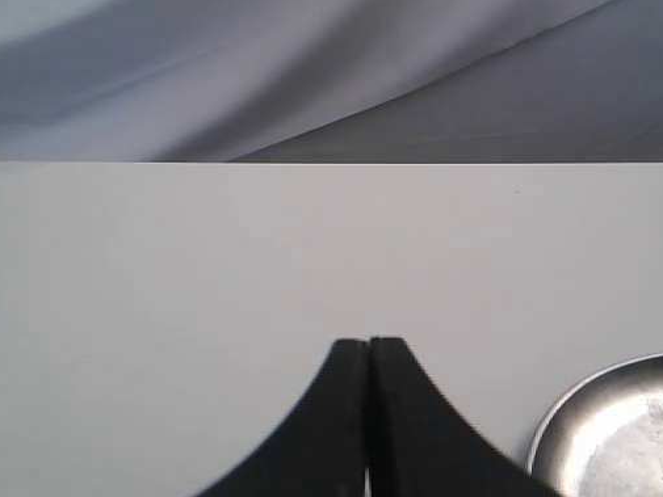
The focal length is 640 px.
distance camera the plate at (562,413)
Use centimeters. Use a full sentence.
Seen from the camera, the plate at (562,413) lies at a depth of 35.0 centimeters.

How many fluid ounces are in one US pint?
16 fluid ounces

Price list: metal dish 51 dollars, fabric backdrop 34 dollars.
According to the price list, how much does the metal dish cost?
The metal dish costs 51 dollars.

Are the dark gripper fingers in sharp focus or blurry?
The gripper fingers look blurry.

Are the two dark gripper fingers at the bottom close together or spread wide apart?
They are close together, with almost no gap between them.

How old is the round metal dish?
Can't tell from the photo.

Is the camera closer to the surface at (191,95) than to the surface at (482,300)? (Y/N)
N.

